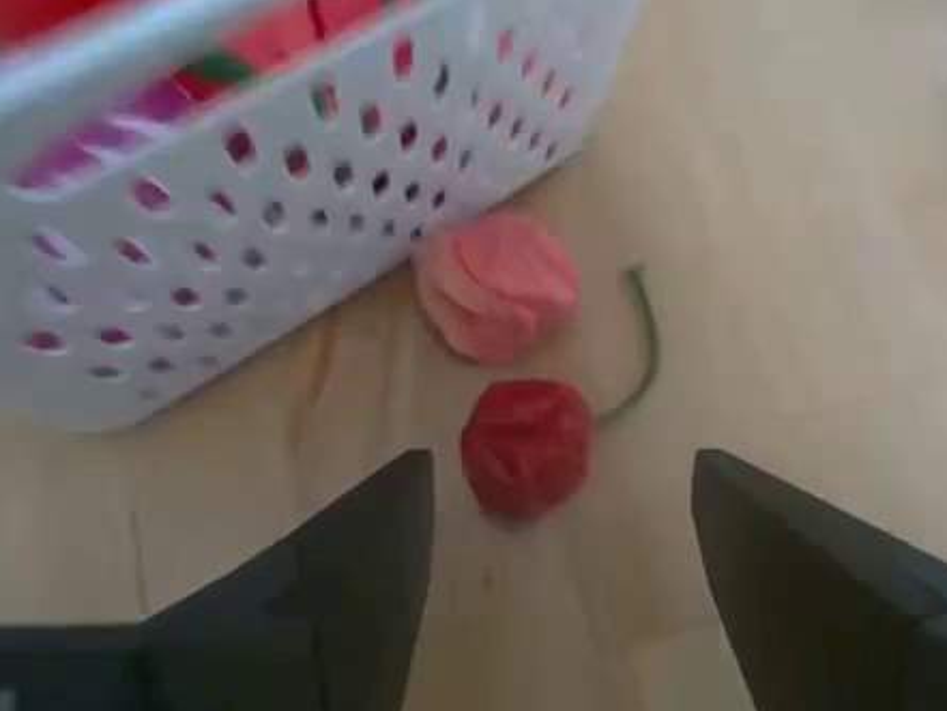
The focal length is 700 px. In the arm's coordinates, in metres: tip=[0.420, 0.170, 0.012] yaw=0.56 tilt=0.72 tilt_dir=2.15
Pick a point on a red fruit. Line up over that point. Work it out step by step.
Red fruit: pixel (529, 426)
Spot straight below the gripper: (569, 485)
Gap right in the image ≈ -0.007 m
Gap up in the image ≈ 0.009 m
Image right, in the arm's axes = (cos(yaw), sin(yaw)) = (cos(0.56), sin(0.56)) = (0.847, 0.531)
Image up, in the arm's axes = (-sin(yaw), cos(yaw)) = (-0.531, 0.847)
Move = gap right × image right + gap up × image up = -0.007 × (0.847, 0.531) + 0.009 × (-0.531, 0.847) = (-0.011, 0.004) m
Target = tip + move = (0.420, 0.170) + (-0.011, 0.004) = (0.409, 0.174) m
Distance to move = √((-0.011)² + 0.004²) = 0.012 m
Lined up before the move (within 0.02 m)? 0.012 < 0.02, so yes
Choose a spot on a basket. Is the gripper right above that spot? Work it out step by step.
Basket: pixel (76, 297)
Spot straight below the gripper: (569, 485)
Gap right in the image ≈ -0.070 m
Gap up in the image ≈ 0.019 m
Image right, in the arm's axes = (cos(yaw), sin(yaw)) = (cos(0.56), sin(0.56)) = (0.847, 0.531)
Image up, in the arm's axes = (-sin(yaw), cos(yaw)) = (-0.531, 0.847)
Move = gap right × image right + gap up × image up = -0.070 × (0.847, 0.531) + 0.019 × (-0.531, 0.847) = (-0.069, -0.021) m
Target = tip + move = (0.420, 0.170) + (-0.069, -0.021) = (0.351, 0.149) m
Distance to move = √((-0.069)² + (-0.021)²) = 0.072 m
Lined up (within 0.02 m)? 0.072 ≥ 0.02, so no
